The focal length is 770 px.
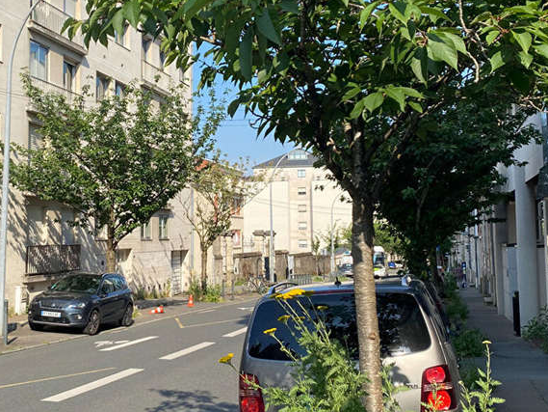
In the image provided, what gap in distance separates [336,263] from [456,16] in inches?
2679

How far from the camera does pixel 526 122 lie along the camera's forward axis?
1747cm

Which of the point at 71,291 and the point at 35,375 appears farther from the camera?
the point at 71,291

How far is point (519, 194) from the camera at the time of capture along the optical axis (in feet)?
68.2

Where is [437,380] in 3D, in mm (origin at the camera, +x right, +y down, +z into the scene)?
(1168, 1247, 5768)

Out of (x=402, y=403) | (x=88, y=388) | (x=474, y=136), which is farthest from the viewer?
(x=474, y=136)

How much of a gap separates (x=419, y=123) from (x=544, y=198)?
10831mm

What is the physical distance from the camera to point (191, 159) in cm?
2776

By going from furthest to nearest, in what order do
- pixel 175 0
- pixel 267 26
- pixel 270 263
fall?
pixel 270 263, pixel 175 0, pixel 267 26

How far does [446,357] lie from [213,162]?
33241 mm

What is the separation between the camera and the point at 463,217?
57.9 ft

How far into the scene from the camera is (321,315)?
19.4 ft

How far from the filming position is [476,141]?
15.4 meters

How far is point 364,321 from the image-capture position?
172 inches

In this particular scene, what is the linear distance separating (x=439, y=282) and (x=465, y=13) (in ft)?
50.0

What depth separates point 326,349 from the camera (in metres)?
4.61

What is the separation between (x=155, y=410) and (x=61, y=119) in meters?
18.0

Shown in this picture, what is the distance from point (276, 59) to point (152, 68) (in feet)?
122

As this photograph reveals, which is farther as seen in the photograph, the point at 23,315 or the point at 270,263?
the point at 270,263

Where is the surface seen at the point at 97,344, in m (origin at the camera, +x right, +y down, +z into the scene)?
(-4.13, 3.23, 18.00)

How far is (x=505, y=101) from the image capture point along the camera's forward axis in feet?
19.4

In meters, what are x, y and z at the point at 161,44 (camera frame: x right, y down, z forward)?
(-0.73, -1.04, 4.90)

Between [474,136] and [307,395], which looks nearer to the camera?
[307,395]
